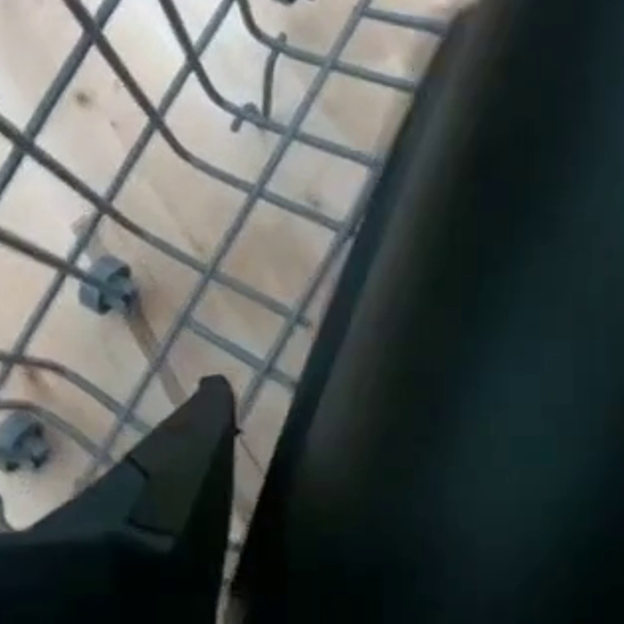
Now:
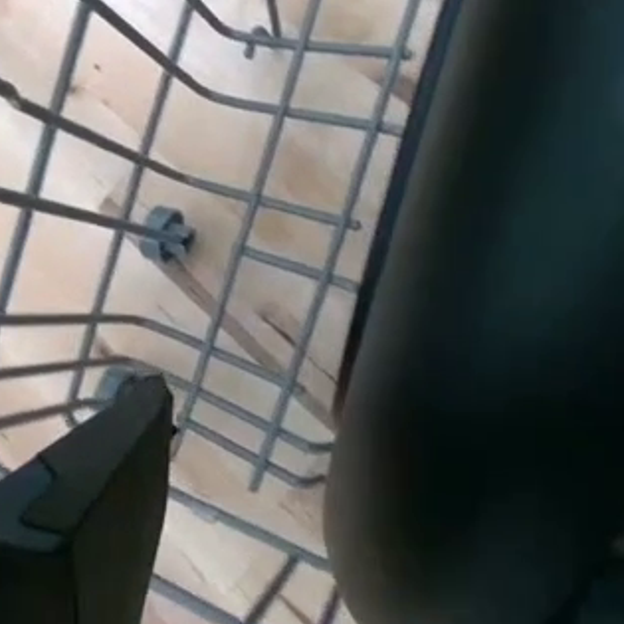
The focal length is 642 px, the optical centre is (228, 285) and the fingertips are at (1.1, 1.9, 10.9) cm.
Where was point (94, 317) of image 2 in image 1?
[12, 358]
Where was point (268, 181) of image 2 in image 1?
[227, 256]
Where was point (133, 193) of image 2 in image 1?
[86, 237]
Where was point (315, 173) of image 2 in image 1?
[277, 260]
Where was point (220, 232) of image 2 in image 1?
[166, 297]
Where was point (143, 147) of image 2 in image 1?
[109, 193]
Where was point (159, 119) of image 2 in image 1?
[131, 169]
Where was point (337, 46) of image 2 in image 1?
[324, 143]
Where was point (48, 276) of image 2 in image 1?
out of view
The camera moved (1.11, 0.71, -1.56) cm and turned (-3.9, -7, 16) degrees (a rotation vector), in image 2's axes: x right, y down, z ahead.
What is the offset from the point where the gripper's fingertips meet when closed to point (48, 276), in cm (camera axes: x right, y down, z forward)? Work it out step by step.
Same point in image 1: out of view, so can't triangulate
Estimated depth ≈ 34.3 cm
Right of the camera = (x - centre x) · depth / focal length = (48 - 228) · 34.3 / 642 = -9.6 cm
Down from the camera = (y - centre y) · depth / focal length = (276 - 285) · 34.3 / 642 = -0.5 cm
From the fingertips = (right, down, depth) - fingertips = (-9.6, -0.5, 34.3) - (1.1, 1.9, 10.9) = (-10.7, -2.4, 23.4) cm
Would the fingertips close on that exact spot? no
